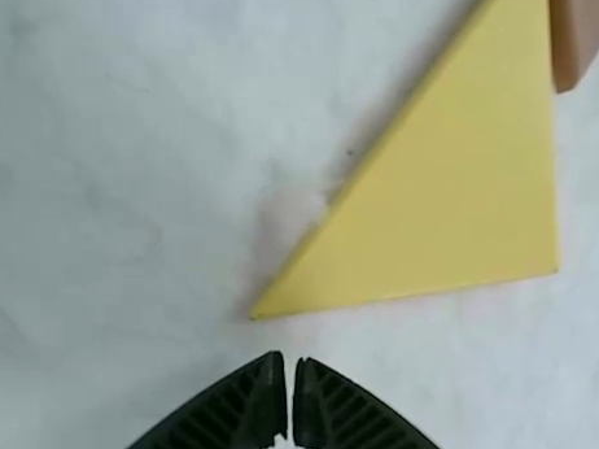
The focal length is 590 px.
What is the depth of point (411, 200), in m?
0.13
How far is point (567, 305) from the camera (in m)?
0.15
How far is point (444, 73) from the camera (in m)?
0.13
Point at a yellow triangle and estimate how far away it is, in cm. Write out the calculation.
Position in the image: (466, 188)
Endpoints: (379, 140), (551, 272)
Size in pixels = sqrt((551 - 379)^2 + (272 - 140)^2) = 217 px
Real size ≈ 5.2 cm
Distance from the camera = focal length * real size / size in pixels = 590 * 5.2 / 217 = 14.1 cm
